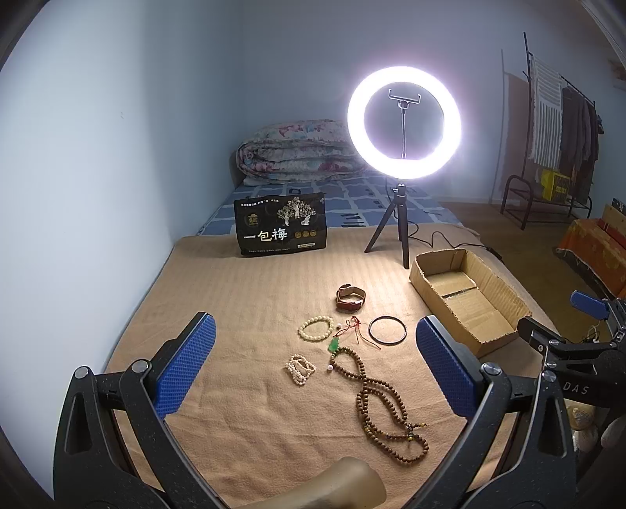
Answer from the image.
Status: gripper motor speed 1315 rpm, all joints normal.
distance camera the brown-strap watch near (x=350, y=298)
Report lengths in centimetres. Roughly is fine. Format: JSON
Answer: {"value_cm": 48}
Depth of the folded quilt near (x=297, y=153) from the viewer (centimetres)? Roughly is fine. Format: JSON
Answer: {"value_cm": 119}
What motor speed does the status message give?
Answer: The motor speed is 1315 rpm.
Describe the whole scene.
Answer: Several pieces of jewellery and a watch lie on a tan blanket spread over a bed, near a cardboard box and a black bag with Chinese writing. A glowing ring light stands behind them, with a folded floral quilt further back. Clothes hang on a rack on the right side of the room.
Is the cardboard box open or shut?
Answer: The cardboard box is open.
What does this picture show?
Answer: A gripper with blue pads reaches over a bed with beaded jewellery, a watch, a cardboard box, a black bag and a lit ring light on it.
